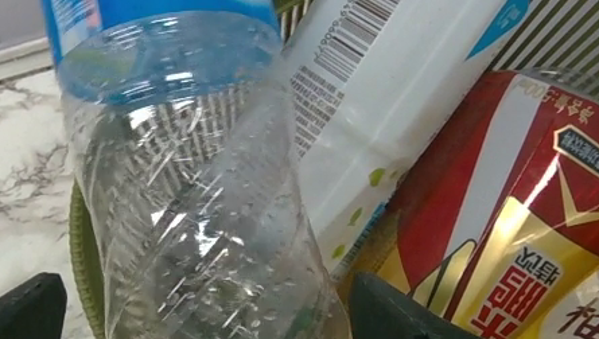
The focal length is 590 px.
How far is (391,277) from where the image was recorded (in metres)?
0.20

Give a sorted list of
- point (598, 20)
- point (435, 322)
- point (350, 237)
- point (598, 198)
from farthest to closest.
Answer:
point (598, 20)
point (350, 237)
point (598, 198)
point (435, 322)

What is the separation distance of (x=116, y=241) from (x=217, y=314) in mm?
34

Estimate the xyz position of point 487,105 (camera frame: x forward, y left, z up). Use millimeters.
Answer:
(202, -61, 21)

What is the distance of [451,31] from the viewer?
0.19 meters

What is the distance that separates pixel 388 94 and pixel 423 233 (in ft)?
0.15

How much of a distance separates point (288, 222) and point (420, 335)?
0.06 metres

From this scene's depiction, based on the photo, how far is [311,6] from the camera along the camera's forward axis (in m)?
0.21

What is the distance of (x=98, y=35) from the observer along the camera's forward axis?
13.9cm

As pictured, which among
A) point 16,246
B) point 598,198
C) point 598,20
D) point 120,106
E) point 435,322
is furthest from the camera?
point 16,246

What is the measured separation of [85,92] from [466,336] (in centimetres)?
10.2

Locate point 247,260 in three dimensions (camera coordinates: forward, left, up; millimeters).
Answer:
(145, 13, -23)

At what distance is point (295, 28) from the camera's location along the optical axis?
8.41 inches

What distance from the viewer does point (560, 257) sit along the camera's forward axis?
0.612 feet

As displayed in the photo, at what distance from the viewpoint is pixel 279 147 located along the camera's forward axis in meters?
0.16

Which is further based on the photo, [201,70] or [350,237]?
[350,237]

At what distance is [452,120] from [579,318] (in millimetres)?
79

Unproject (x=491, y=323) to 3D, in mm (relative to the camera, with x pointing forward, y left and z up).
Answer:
(187, -60, -48)

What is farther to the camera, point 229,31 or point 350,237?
point 350,237

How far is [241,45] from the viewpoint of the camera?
0.491 feet

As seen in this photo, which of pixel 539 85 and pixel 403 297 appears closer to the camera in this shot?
pixel 403 297

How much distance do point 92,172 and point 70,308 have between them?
0.35 metres

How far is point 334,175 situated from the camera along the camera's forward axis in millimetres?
195
